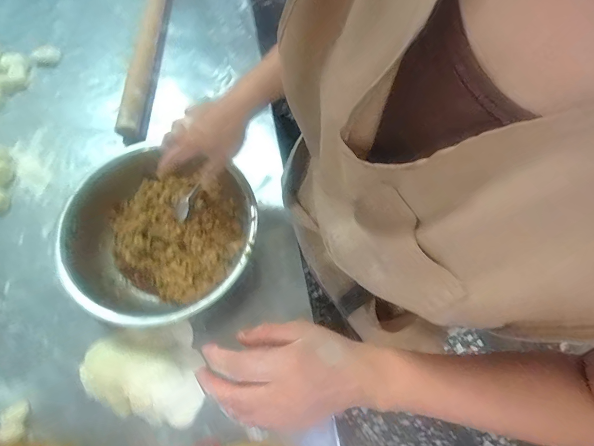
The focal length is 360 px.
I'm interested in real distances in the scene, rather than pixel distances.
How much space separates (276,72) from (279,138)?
22.7 centimetres

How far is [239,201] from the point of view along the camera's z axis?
0.57 meters

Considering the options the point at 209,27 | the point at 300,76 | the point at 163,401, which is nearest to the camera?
the point at 300,76

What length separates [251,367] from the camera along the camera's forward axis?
27.4 cm

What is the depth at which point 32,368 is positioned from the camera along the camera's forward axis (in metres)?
0.51

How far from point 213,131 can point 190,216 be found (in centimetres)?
15.4

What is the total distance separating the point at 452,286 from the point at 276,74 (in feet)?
1.06

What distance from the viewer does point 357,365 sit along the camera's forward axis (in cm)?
29.7

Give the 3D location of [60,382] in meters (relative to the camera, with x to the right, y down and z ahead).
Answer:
(-0.334, 0.224, 0.507)

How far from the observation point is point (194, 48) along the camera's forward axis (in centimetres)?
73.9

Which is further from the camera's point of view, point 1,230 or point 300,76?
point 1,230

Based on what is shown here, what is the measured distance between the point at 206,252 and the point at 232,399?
0.29 metres

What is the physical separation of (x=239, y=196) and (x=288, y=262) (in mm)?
183

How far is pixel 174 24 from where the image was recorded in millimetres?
764

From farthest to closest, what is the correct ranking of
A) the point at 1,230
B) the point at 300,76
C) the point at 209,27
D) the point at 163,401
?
the point at 209,27 → the point at 1,230 → the point at 163,401 → the point at 300,76

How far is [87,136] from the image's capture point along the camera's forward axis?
660 millimetres

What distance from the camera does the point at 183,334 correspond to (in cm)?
51.6

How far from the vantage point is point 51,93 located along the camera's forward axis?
679 millimetres

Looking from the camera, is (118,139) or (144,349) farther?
(118,139)

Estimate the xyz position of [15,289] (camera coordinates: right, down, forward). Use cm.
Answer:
(-43.3, 10.2, 55.3)

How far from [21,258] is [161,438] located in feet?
1.18

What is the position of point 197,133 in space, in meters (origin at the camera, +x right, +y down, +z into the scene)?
(-0.123, -0.111, 0.447)

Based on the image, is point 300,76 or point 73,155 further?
point 73,155
